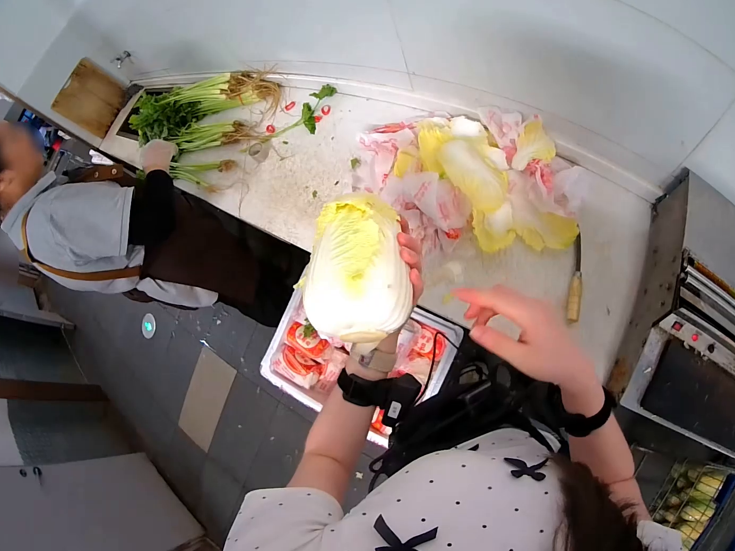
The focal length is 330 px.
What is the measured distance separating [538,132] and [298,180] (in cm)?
55.7

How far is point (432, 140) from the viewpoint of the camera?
0.577 m

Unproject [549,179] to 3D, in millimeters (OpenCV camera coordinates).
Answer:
(342, -184, 530)

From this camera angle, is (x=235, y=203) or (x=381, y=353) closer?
(x=381, y=353)

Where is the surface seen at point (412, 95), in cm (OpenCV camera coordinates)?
(10.3, -42.8, 68.5)

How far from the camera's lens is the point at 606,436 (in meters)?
0.242

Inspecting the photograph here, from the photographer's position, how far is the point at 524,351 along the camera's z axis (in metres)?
0.258

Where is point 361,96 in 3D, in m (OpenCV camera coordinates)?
(-0.018, -0.471, 0.769)

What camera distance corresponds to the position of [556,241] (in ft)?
1.767

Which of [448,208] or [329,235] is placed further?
[448,208]

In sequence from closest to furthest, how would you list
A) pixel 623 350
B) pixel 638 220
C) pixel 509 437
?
pixel 509 437 < pixel 623 350 < pixel 638 220

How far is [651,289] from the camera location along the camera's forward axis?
16.74 inches

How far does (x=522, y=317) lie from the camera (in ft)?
0.851

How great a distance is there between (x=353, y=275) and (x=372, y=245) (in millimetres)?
33

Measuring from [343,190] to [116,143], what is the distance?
1325mm

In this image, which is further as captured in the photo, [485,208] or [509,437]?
[485,208]

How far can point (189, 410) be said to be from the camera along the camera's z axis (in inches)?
65.24

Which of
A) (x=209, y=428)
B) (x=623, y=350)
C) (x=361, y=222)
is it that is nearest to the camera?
(x=361, y=222)

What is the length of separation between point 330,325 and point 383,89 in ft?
2.163

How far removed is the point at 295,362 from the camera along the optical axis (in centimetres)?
109.2

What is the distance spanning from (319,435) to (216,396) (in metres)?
1.563

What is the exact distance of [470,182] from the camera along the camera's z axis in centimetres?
55.1

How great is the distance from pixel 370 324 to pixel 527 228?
1.450ft
